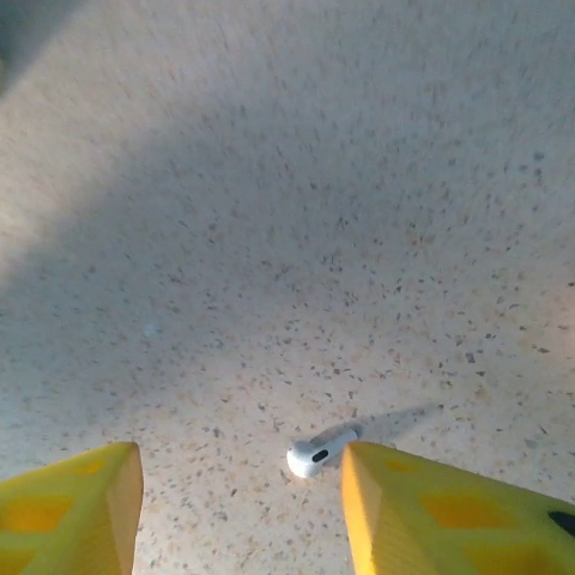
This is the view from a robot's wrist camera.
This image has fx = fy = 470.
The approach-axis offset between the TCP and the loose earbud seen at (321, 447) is 0.09 m.
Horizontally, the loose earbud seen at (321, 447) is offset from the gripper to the right.
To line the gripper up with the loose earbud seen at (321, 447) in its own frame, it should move 0.04 m right and 0.08 m down.
